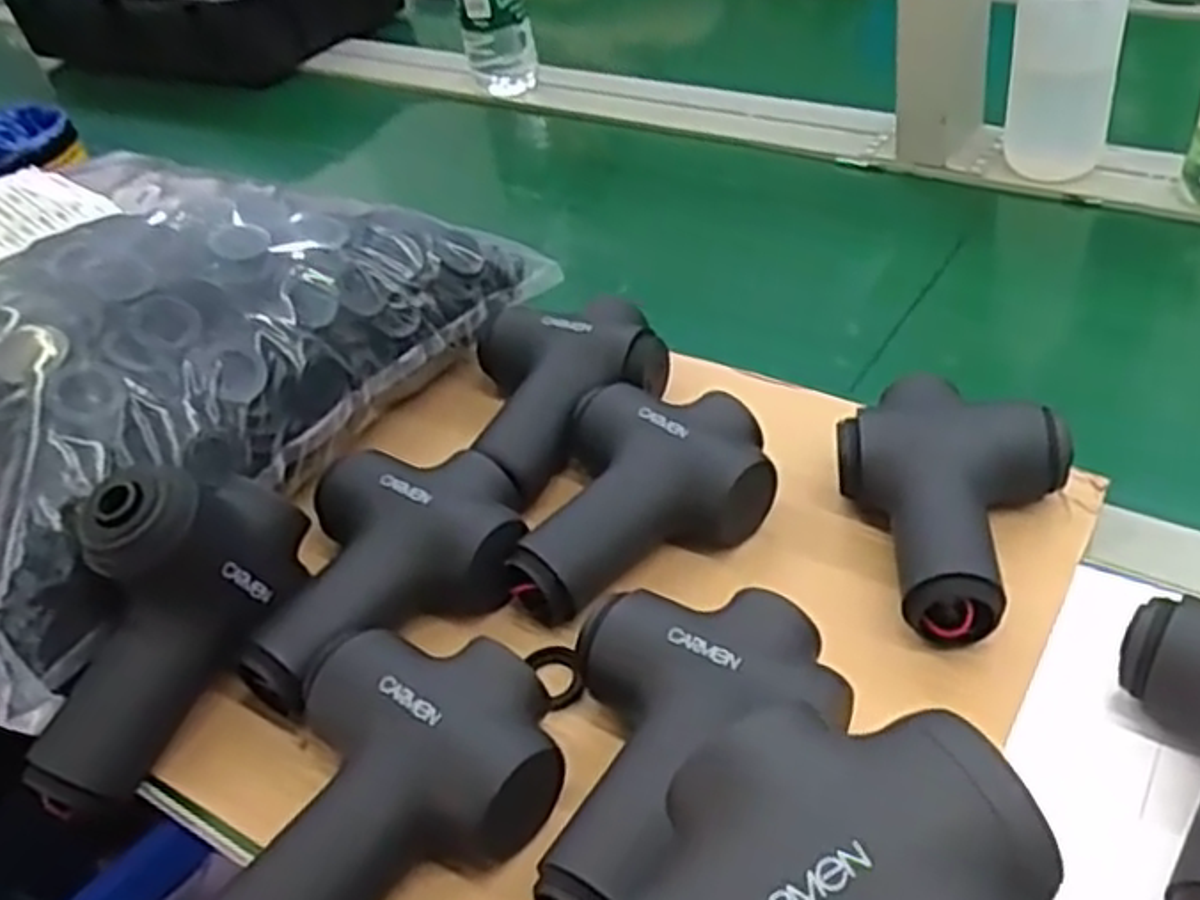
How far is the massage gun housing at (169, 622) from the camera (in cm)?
42.8
